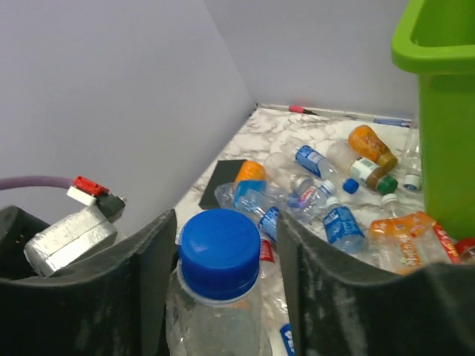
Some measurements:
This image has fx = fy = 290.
Determine the vector, in millimeters, from the camera's origin to the label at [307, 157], with components along x right, y down, z forward.
(158, -53, 680)

Report x, y, z in millimeters for the bottle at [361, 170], relative to the camera, with axes x right, y down, z forward.
(256, -21, 609)

